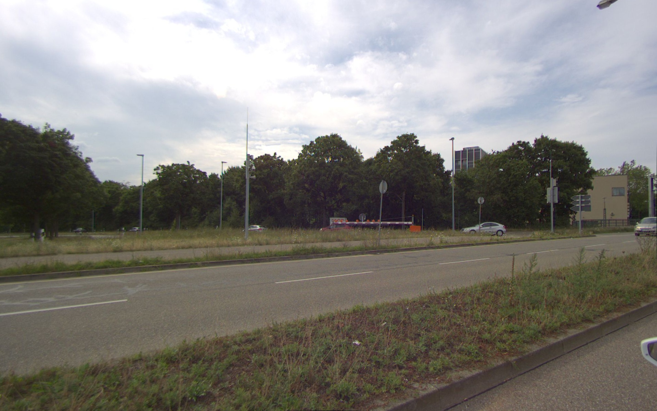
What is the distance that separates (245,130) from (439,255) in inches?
545

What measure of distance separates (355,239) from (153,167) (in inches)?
1278

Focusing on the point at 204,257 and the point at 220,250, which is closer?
the point at 204,257

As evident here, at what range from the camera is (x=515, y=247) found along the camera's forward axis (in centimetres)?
1603

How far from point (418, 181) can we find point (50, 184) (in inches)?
1616

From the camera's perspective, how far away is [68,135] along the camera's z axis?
3915 centimetres

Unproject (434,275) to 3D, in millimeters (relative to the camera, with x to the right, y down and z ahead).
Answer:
(2532, 1577, 8211)

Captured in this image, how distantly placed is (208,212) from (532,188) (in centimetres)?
5395

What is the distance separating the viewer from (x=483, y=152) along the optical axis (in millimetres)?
46655

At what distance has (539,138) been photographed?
46435 millimetres

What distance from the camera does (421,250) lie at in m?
14.8

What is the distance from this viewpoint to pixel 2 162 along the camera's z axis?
30616mm

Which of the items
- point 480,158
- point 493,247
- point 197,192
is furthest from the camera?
point 480,158

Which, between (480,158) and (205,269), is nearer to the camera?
(205,269)

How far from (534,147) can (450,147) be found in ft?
85.1

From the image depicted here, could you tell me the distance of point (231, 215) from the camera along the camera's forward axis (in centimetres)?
5706

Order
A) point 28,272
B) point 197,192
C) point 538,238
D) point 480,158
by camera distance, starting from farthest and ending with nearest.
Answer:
1. point 480,158
2. point 197,192
3. point 538,238
4. point 28,272

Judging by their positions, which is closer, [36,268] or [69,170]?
[36,268]

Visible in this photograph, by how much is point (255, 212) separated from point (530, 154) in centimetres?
4189

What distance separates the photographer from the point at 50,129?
38705 mm

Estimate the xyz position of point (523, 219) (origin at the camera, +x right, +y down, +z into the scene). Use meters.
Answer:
(28.52, 1.68, 49.95)

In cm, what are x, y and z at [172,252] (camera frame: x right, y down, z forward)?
(-581, 156, 1233)

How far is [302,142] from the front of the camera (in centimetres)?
4551
